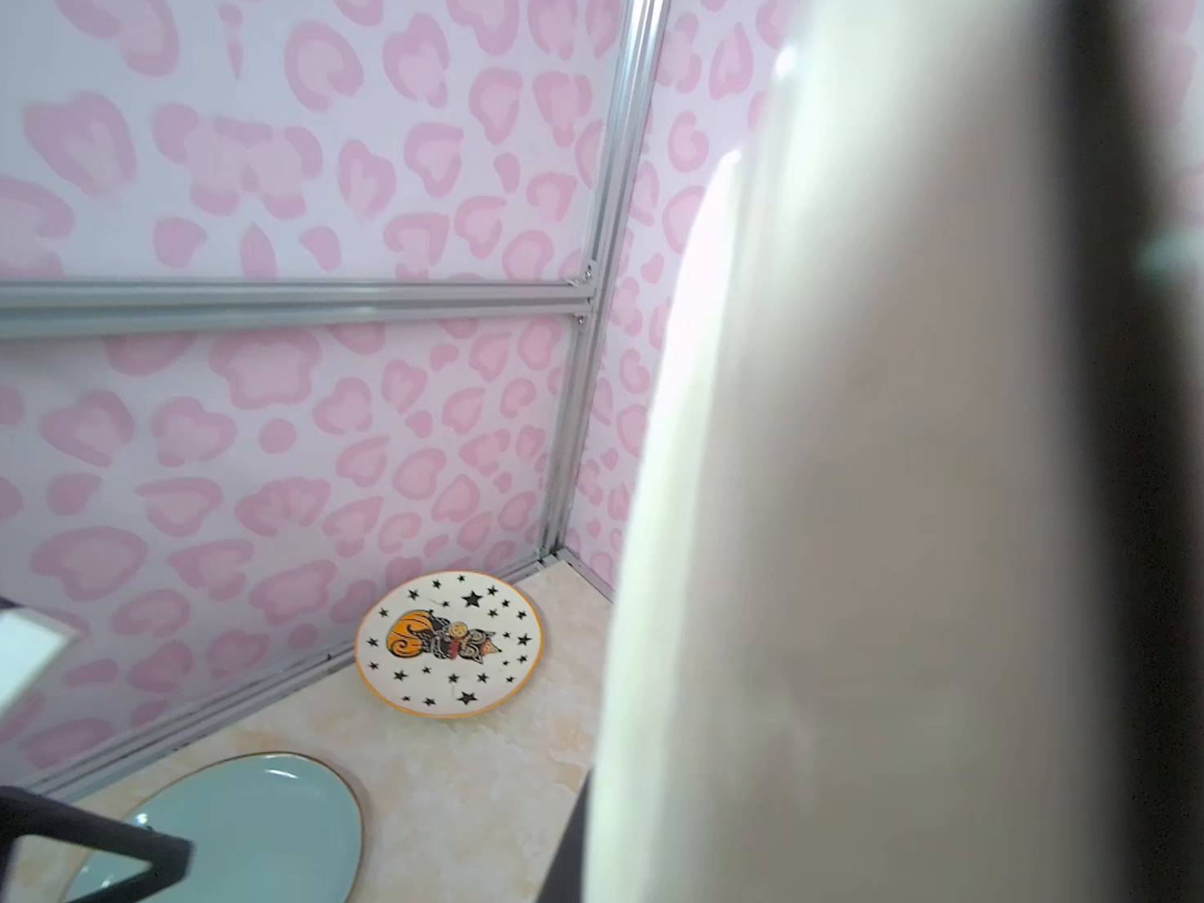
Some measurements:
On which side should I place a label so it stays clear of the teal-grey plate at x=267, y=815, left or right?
Right
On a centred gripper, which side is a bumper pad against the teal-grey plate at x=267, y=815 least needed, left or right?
Right
